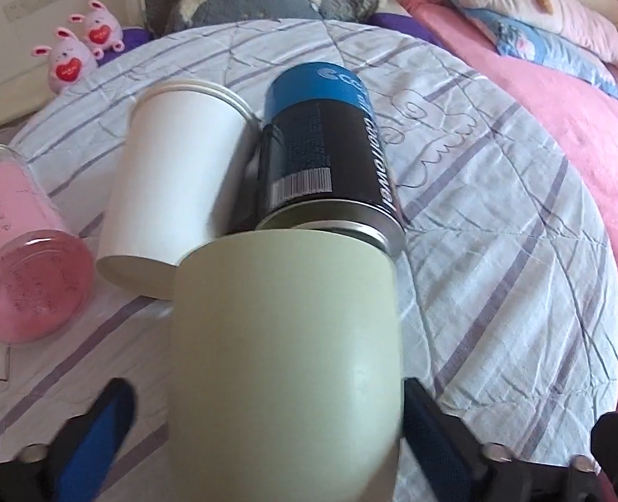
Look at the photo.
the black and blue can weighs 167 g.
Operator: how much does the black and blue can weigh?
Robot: the black and blue can weighs 167 g.
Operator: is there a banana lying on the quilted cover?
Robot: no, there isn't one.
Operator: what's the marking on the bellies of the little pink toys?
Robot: each one has a red heart on its belly.
Operator: I want the one farther from the camera, the spot at pixel column 218, row 235 or the striped quilt at column 493, row 252.
Robot: striped quilt at column 493, row 252
Operator: the black-and-blue can at column 325, row 153 vs the pale green cup at column 287, row 410, which is further away
Robot: black-and-blue can
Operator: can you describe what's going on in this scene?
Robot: a gripper is reaching around a pale green cylindrical container on a quilted, striped cover. a white cylinder, a black and blue can and a pink see-through container are nearby. pink bedding and a couple of small pink toys sit in the background.
